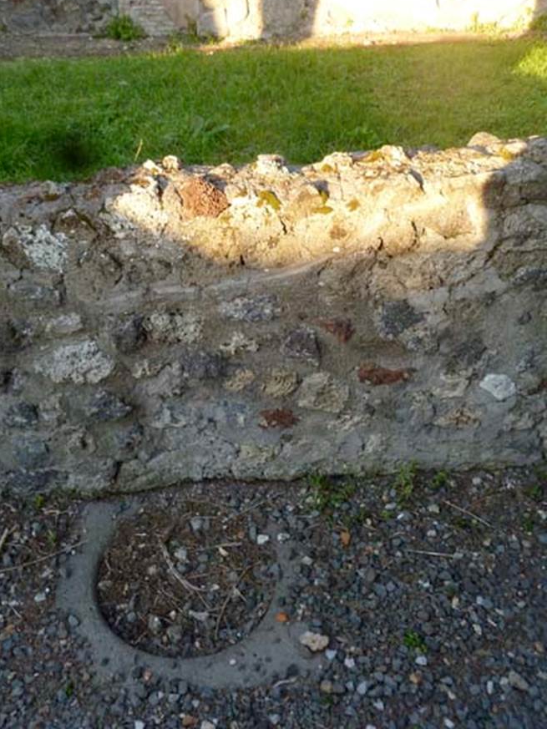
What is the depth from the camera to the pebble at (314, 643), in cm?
205.1
